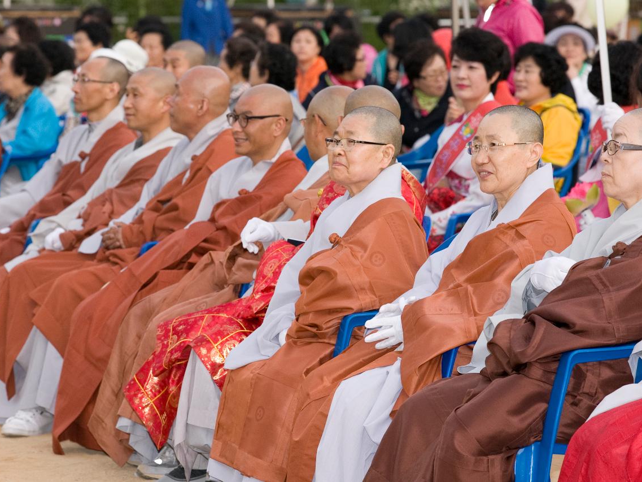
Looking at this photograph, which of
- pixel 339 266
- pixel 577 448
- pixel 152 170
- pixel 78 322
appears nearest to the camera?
pixel 577 448

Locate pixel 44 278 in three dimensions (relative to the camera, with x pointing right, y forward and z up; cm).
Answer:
(-150, 1093, -20)

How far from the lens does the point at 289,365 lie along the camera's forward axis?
7.47 m

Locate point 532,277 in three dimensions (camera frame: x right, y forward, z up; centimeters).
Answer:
(68, 647, -12)

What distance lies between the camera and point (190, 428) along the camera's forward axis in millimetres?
8221

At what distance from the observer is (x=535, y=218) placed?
7028mm

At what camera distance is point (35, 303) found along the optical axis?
425 inches

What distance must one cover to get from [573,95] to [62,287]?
370 centimetres

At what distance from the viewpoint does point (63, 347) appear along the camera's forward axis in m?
10.2

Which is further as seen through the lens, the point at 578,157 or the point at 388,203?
the point at 578,157

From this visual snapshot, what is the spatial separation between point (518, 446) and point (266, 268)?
280 centimetres

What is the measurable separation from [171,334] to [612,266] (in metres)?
2.82

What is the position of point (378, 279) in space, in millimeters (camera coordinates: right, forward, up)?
(214, 7550, -146)

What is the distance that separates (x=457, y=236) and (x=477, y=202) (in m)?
2.34

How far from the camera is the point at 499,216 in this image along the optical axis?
7.31 m

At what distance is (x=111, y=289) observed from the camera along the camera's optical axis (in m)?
10.0

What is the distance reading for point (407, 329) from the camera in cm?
689

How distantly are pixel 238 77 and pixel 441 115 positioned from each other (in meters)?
2.17

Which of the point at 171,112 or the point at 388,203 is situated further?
the point at 171,112

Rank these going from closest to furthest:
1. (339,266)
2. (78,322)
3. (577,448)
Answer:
1. (577,448)
2. (339,266)
3. (78,322)

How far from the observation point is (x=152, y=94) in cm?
1203

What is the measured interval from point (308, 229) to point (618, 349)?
329cm

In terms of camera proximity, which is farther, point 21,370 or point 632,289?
point 21,370
